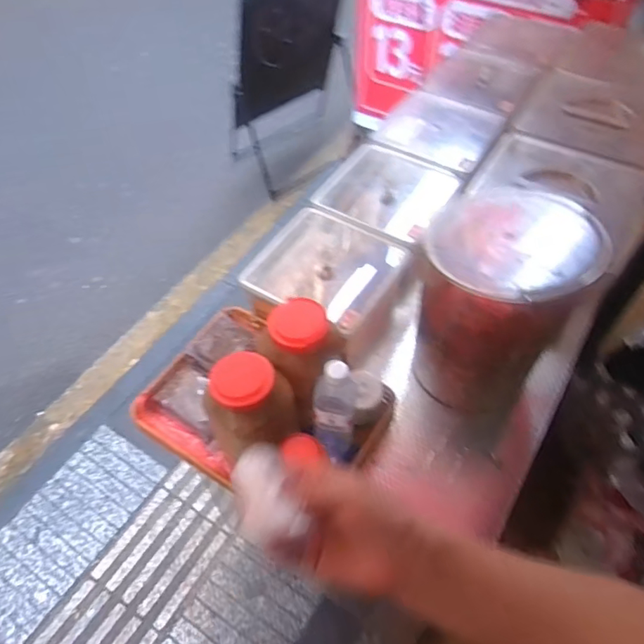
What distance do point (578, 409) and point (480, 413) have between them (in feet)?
1.649

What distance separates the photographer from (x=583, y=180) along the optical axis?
1.061 meters

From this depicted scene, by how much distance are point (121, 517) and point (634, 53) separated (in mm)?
1859

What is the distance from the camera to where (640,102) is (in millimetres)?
1357

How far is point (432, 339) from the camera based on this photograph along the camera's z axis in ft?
2.971

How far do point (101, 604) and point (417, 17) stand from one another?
219.6cm

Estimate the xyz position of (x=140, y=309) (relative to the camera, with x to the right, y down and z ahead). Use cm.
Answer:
(-76.8, -5.2, 226.6)

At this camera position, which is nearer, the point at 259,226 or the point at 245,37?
the point at 245,37

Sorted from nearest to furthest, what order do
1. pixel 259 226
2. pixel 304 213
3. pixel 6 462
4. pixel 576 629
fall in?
1. pixel 576 629
2. pixel 304 213
3. pixel 6 462
4. pixel 259 226

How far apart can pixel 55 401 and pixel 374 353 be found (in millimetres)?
1386

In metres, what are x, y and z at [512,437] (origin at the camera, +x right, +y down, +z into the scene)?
(0.329, 0.200, 0.928)

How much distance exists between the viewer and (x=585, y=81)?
4.169 ft

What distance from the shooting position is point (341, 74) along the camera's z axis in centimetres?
267.2

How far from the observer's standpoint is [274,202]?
2.482 metres

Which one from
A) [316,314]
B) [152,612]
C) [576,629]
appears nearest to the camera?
[576,629]

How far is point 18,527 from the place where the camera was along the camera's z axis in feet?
4.993

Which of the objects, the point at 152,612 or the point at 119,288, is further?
the point at 119,288

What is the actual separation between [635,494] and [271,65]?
2082 mm

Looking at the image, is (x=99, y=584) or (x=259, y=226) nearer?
(x=99, y=584)

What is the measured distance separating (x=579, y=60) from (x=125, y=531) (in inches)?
75.44

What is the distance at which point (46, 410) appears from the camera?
1914 mm

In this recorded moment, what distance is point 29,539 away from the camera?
1.501 m

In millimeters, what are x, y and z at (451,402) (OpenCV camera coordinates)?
(226, 140, 935)
